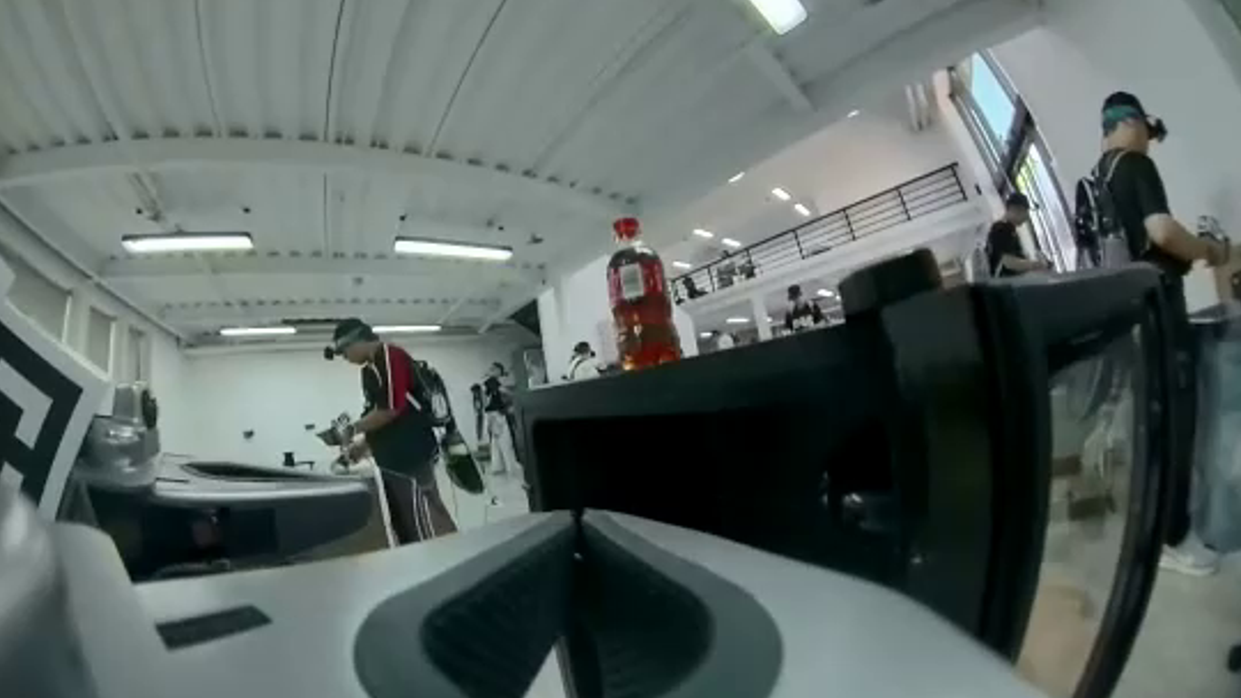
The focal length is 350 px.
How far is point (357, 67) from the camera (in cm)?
142.4
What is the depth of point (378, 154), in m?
2.091
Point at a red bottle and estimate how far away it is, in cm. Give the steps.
Location: (633, 274)
Edge pixels: (610, 297), (664, 287)
Apparent span = √((664 - 610)² + (297 - 287)²) = 55 px
True span ≈ 5.3 cm
Distance from the camera = focal length × true span / apparent span = 350 × 5.3 / 55 = 33.7 cm
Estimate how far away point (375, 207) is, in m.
2.731
